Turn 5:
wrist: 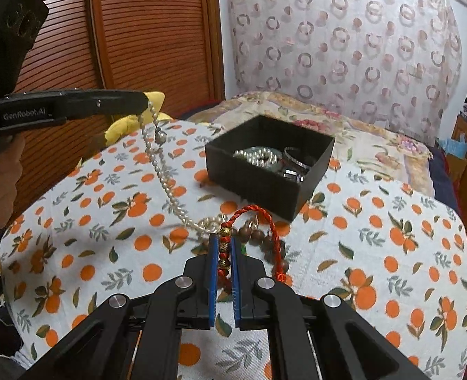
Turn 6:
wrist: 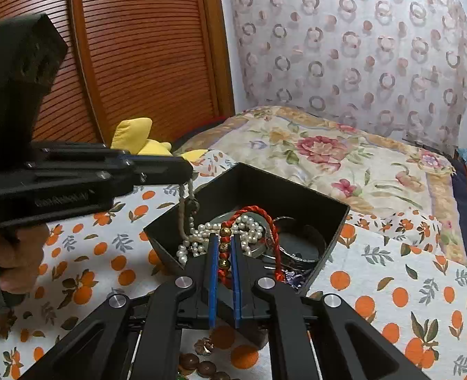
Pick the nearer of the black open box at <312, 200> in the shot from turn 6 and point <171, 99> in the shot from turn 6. Should be the black open box at <312, 200> in the shot from turn 6.
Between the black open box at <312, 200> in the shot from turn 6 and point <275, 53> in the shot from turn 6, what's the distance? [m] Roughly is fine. Around 1.98 metres, point to point.
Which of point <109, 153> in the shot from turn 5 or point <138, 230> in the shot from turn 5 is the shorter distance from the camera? I'd say point <138, 230> in the shot from turn 5.
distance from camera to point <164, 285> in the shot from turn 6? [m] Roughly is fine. About 0.07 metres from the camera.
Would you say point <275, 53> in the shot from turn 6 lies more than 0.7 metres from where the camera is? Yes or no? Yes
